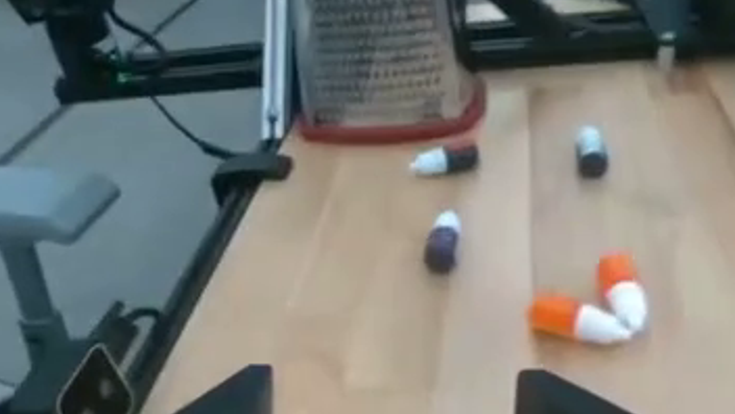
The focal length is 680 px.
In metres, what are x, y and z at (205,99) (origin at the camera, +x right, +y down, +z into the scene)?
(-0.165, -0.108, 0.693)

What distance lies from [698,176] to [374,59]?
24.2 centimetres

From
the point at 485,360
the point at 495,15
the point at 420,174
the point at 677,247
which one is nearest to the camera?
the point at 485,360

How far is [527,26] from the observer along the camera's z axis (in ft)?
1.981

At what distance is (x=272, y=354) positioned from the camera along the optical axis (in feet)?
1.169

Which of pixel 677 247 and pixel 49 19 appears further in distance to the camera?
pixel 49 19

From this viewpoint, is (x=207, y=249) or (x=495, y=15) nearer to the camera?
(x=207, y=249)

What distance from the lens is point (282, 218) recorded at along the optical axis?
0.471 m

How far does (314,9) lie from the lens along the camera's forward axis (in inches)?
20.43

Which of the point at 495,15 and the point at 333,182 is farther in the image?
the point at 495,15

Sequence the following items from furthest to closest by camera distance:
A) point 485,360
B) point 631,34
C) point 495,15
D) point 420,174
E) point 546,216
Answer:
point 495,15
point 631,34
point 420,174
point 546,216
point 485,360

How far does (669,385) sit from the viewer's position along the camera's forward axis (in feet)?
0.998

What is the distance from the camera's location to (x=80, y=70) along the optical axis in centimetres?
70.1

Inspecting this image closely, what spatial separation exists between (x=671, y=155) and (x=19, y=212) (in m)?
0.550

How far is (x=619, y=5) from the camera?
0.708 meters

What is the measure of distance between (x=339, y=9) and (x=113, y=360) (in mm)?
311

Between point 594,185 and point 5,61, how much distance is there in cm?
356.2

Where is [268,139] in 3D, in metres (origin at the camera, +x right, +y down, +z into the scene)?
(-0.084, -0.056, 0.578)

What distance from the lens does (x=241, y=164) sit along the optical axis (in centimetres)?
53.0

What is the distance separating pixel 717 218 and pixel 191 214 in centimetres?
39.4

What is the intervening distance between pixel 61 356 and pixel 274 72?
344 mm

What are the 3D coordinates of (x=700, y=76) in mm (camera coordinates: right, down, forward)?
(265, -103, 559)

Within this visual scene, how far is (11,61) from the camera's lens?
3.335 metres
